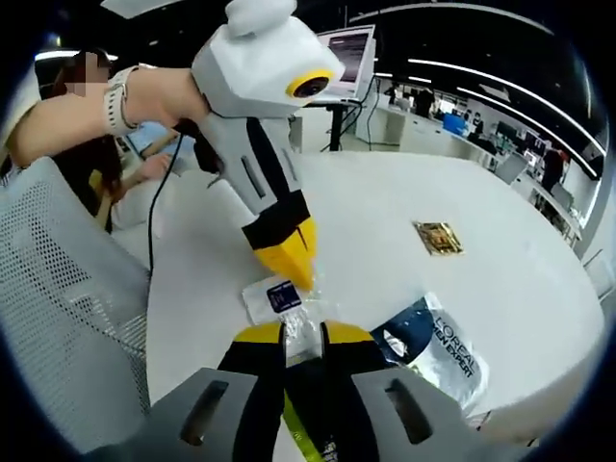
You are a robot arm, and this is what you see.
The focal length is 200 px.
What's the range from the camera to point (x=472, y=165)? 640 mm
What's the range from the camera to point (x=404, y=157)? 500 mm
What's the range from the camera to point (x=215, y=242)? 205 mm
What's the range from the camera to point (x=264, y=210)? 114 mm
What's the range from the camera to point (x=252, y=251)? 198 mm
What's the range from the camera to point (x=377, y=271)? 185 mm
